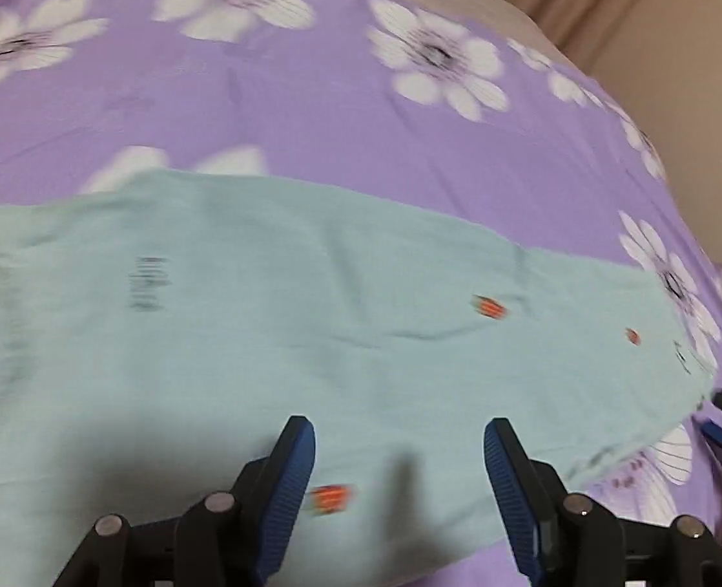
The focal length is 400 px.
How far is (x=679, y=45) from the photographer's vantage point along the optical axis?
2.911ft

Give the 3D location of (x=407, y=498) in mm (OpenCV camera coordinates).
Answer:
(18, 86, 151)

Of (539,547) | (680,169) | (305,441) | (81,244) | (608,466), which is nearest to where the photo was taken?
(539,547)

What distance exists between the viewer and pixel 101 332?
0.488 feet

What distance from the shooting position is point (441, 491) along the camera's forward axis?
0.516 ft

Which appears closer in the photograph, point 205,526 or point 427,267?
point 205,526

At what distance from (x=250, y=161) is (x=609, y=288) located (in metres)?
0.304

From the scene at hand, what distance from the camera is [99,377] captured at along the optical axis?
0.450ft

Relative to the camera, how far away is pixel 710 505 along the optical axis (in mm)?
203

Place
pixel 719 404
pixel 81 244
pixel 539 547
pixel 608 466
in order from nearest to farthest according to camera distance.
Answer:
pixel 539 547 < pixel 81 244 < pixel 608 466 < pixel 719 404

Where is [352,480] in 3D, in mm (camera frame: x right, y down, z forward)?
(-5, 76, 149)

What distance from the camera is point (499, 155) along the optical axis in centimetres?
40.7

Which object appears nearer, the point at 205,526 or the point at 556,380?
the point at 205,526

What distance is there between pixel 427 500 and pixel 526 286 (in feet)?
0.584

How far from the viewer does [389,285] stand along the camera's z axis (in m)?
0.220

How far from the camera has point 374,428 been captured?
16.7 cm

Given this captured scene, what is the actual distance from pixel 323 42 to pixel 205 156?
0.270 meters

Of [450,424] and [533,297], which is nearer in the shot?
[450,424]

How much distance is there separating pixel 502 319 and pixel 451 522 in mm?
134

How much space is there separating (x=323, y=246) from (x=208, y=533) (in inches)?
6.73

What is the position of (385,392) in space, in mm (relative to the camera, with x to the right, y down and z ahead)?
(11, 46, 180)

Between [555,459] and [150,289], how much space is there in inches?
8.96

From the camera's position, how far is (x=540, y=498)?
72mm
